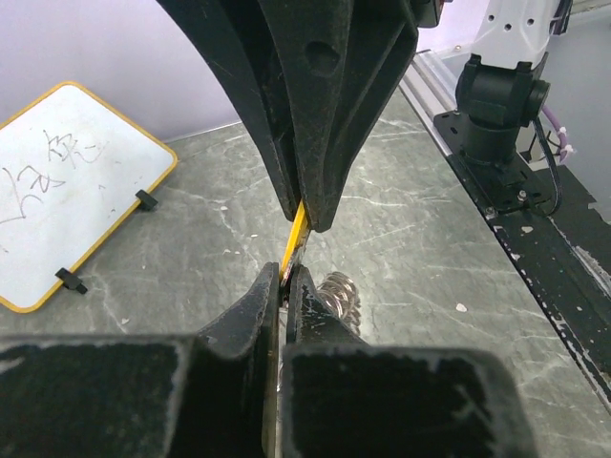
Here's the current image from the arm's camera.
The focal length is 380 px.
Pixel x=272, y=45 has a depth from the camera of 9.3 centimeters.
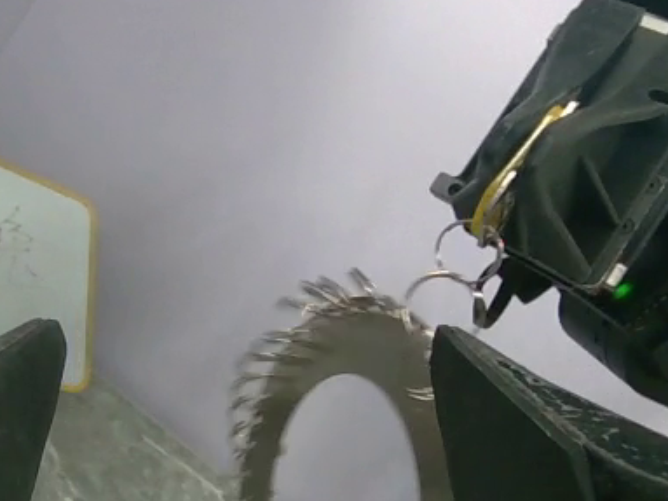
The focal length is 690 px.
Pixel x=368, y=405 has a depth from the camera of 77.1 centimeters.
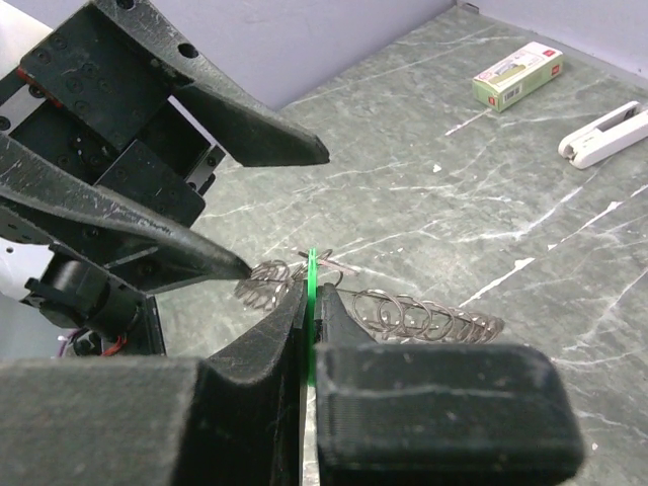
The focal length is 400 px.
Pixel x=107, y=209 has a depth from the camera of 14.9 centimeters.
